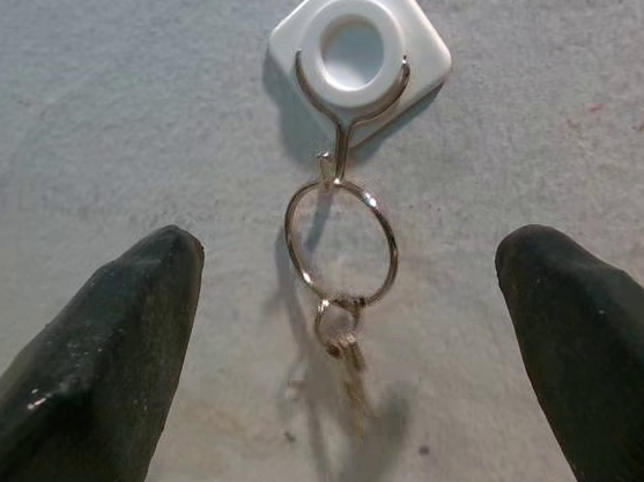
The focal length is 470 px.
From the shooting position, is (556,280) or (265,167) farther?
(265,167)

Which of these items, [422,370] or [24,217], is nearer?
[422,370]

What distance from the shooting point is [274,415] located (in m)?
0.19

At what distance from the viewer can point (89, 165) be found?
0.574ft

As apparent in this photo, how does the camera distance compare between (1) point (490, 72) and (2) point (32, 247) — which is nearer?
(1) point (490, 72)

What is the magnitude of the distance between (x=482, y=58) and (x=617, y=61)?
0.03m

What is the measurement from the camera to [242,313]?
0.18m

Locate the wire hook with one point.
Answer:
(342, 149)

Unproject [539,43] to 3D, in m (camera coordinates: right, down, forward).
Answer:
(0.056, -0.051, 0.117)

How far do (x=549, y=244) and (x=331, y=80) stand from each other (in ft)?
0.24

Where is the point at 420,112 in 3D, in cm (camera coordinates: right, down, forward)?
(2.8, -3.7, 13.2)

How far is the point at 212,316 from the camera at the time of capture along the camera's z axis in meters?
0.18

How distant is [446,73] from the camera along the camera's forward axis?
0.12 m

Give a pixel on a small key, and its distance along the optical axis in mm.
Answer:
(349,360), 168 mm

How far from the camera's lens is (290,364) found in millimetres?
177

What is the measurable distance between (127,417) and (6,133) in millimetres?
163

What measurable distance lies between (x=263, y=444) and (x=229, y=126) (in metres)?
0.13

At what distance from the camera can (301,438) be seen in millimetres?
188

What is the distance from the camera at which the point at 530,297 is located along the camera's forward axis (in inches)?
3.43
